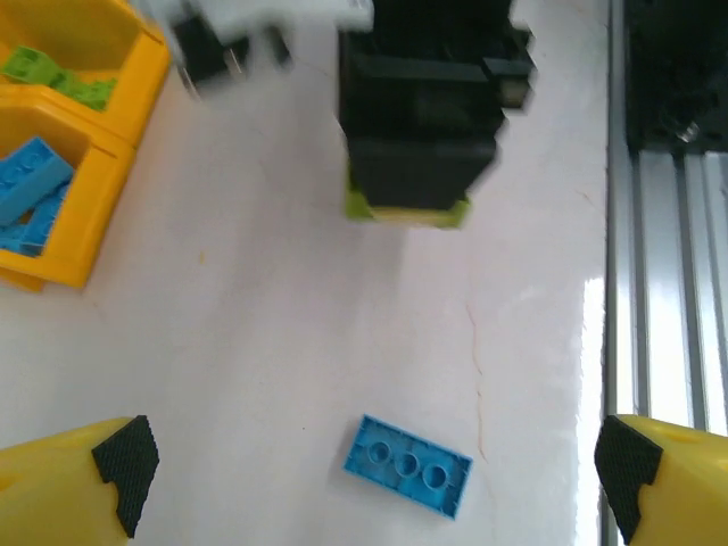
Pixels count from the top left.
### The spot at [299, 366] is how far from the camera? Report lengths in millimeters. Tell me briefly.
The spot at [299, 366] sits 290 millimeters from the camera.

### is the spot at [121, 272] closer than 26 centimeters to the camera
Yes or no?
No.

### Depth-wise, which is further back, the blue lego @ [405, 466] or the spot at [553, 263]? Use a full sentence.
Comparing how far the blue lego @ [405, 466] and the spot at [553, 263] are from the camera, the farther is the spot at [553, 263].

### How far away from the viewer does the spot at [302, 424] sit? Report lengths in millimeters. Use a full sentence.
The distance from the camera to the spot at [302, 424] is 274 millimeters.

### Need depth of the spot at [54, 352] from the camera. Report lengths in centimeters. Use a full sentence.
Relative to the camera, the spot at [54, 352] sits at a depth of 31.4 centimeters.

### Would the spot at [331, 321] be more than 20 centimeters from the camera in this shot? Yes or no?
Yes.

